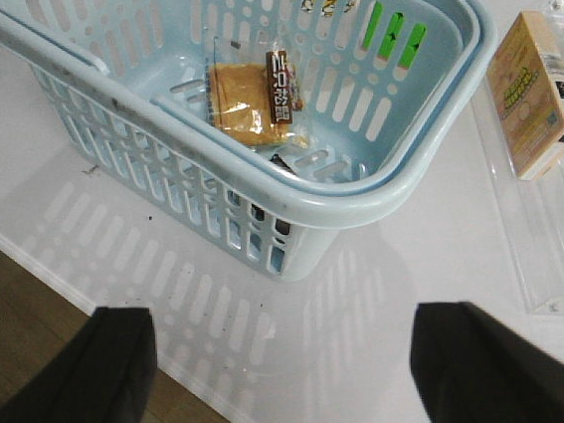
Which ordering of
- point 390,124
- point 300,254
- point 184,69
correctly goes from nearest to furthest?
point 300,254 → point 390,124 → point 184,69

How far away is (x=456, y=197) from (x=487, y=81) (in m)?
0.167

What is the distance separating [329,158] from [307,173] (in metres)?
0.031

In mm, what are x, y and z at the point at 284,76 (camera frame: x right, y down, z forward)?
(3, -116, 421)

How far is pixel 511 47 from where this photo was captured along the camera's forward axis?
1.714 ft

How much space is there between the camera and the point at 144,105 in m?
0.258

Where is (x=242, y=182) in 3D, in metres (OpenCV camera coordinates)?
(-0.020, -0.015, 0.249)

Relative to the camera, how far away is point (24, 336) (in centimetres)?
111.8

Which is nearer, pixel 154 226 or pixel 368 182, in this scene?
pixel 368 182

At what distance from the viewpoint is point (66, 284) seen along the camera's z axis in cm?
39.6

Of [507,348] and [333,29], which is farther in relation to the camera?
[333,29]

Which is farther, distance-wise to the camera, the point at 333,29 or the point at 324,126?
the point at 324,126

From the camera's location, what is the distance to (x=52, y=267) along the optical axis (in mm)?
401

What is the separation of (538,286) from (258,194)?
0.324 meters

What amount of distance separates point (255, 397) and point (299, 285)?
9.8 centimetres

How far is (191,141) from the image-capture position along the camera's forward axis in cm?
25.2

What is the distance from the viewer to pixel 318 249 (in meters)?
0.348

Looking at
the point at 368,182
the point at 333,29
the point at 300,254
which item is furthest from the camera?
the point at 333,29

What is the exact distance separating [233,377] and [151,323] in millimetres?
291

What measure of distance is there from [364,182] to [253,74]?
219mm

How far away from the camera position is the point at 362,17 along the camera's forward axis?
1.279 feet

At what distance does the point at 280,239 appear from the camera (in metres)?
0.356

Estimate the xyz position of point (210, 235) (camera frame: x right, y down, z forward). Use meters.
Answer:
(-0.060, 0.020, 0.408)
